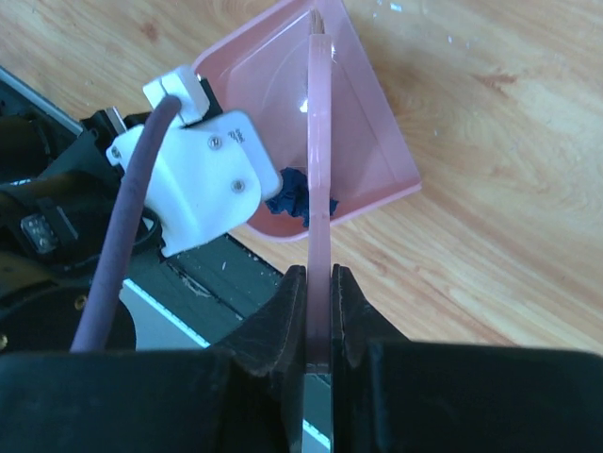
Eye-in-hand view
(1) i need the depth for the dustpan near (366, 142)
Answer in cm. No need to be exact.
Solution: Close to 27 centimetres.
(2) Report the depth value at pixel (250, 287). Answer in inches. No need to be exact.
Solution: Its depth is about 14 inches.
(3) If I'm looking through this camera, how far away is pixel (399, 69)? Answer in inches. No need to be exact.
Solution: Looks like 10 inches.
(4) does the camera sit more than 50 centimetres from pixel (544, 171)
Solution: no
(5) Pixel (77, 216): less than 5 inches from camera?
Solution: no
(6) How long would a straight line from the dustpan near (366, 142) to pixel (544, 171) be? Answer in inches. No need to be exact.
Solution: Around 4 inches, point to point.
